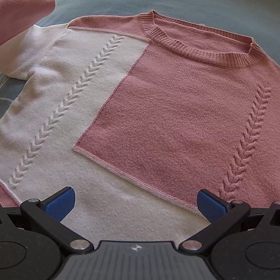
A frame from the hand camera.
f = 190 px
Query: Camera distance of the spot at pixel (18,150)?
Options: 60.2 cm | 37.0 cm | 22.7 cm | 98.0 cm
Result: 22.7 cm
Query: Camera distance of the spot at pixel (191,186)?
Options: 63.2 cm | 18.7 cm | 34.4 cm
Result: 18.7 cm
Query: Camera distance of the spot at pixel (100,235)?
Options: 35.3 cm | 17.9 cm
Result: 17.9 cm
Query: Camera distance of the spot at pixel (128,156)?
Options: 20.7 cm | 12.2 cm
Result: 20.7 cm
